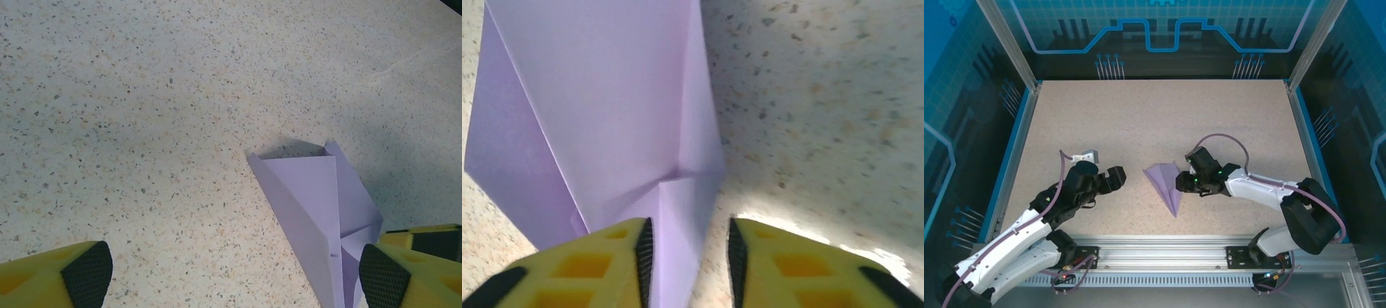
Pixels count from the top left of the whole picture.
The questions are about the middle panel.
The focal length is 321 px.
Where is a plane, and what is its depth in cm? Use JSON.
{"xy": [611, 79], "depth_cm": 11.9}
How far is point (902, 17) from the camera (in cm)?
10.0
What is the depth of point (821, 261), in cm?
6.6
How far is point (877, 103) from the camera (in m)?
0.105
